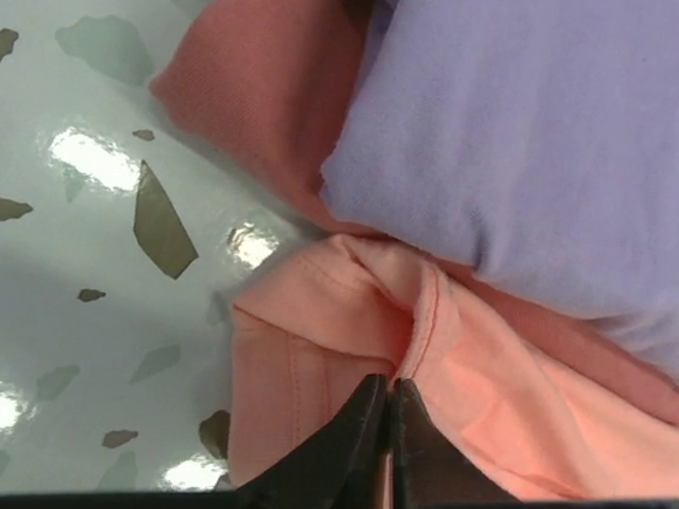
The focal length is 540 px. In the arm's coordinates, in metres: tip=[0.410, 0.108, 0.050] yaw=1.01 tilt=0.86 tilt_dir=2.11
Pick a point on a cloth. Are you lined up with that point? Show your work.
Cloth: at (353, 308)
Where the gripper would land if it went straight down: (356, 368)
Gap right in the image ≈ -0.002 m
Gap up in the image ≈ 0.020 m
Image right, in the arm's axes = (cos(yaw), sin(yaw)) = (cos(1.01), sin(1.01)) = (0.532, 0.847)
Image up, in the arm's axes = (-sin(yaw), cos(yaw)) = (-0.847, 0.532)
Move = gap right × image right + gap up × image up = -0.002 × (0.532, 0.847) + 0.020 × (-0.847, 0.532) = (-0.018, 0.009) m
New position = tip + move = (0.410, 0.108) + (-0.018, 0.009) = (0.392, 0.117) m
Length of the move = √((-0.018)² + 0.009²) = 0.02012 m
Lined up (within 0.02 m)? 0.02012 ≥ 0.02, so no
